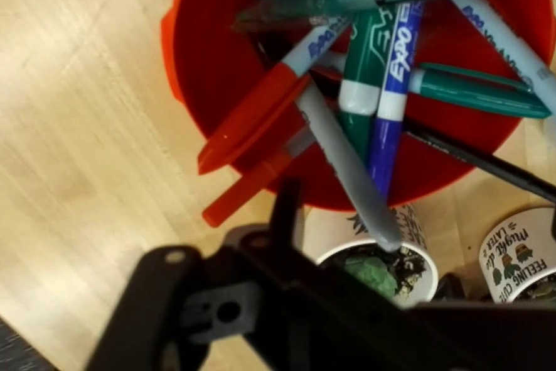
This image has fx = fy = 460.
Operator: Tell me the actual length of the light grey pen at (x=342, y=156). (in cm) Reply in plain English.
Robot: around 7.6 cm
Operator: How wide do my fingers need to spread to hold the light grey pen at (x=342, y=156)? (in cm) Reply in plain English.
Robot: 1.2 cm or so.
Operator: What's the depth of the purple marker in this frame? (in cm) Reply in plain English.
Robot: 19.4 cm.
